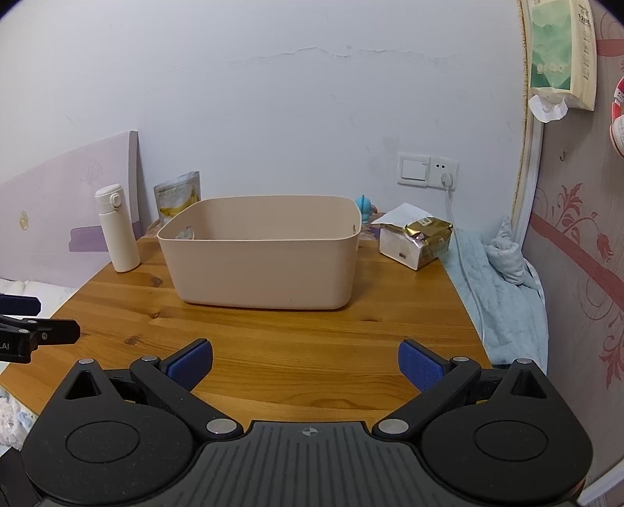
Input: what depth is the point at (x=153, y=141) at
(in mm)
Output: 740
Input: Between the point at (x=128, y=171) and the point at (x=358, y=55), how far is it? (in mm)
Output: 736
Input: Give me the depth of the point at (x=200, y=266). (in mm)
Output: 371
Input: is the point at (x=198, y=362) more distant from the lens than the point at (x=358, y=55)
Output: No.
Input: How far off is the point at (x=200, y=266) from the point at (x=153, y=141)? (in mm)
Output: 640
